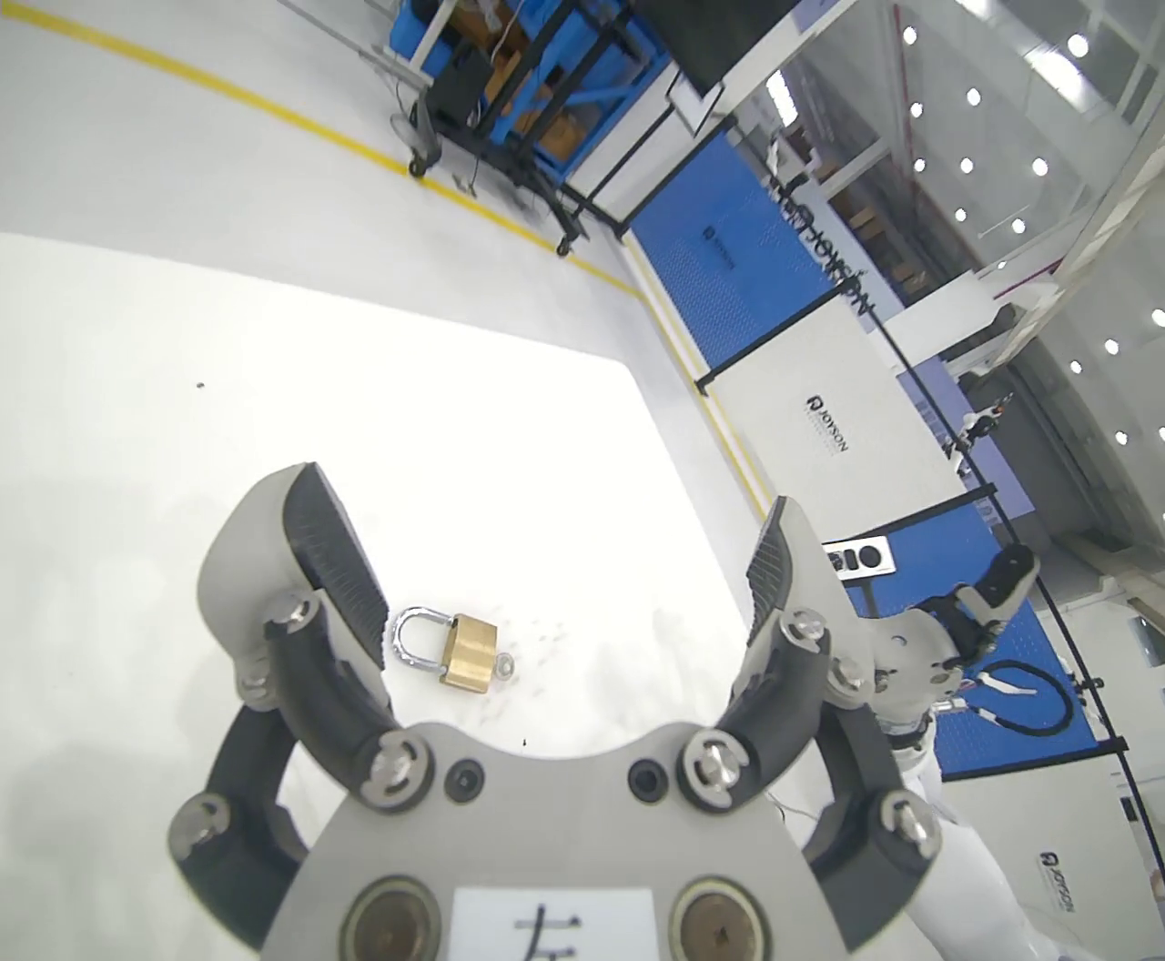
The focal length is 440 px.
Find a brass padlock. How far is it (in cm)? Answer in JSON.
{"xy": [471, 659], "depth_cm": 28.7}
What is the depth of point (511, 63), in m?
2.256
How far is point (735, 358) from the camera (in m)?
3.151
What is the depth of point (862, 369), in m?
2.670
